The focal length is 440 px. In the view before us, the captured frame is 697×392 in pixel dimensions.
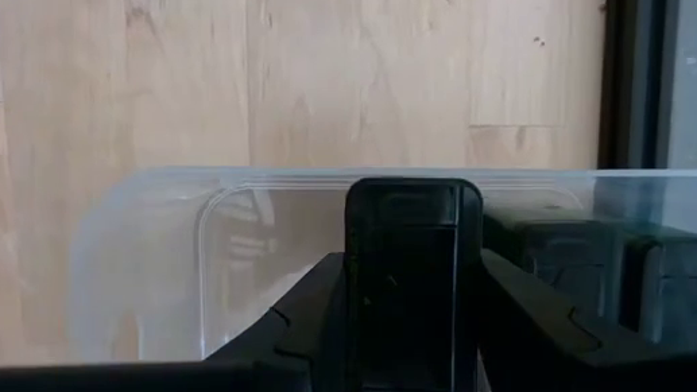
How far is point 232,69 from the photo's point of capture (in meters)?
0.180

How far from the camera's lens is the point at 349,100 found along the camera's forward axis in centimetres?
18.5

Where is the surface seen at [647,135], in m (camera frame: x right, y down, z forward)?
(0.128, -0.026, 0.183)

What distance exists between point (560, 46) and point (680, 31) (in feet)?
0.171

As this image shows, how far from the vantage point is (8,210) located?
0.582 ft

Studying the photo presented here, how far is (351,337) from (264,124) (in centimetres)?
11.4

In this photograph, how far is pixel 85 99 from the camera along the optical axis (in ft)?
0.576

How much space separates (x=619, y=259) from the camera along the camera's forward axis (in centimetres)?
10.9

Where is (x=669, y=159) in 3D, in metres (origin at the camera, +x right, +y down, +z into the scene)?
(0.143, -0.016, 0.189)

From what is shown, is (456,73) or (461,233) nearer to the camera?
(461,233)

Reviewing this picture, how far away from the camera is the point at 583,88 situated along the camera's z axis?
19.4 cm

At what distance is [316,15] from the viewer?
0.592 ft

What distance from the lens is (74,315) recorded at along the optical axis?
182 millimetres

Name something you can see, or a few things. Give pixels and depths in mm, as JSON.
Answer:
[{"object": "black spice tin", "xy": [410, 292], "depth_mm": 92}]

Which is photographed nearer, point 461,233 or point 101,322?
point 461,233

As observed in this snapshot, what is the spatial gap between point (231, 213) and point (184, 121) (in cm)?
4.2

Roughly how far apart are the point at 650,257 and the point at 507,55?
113 millimetres
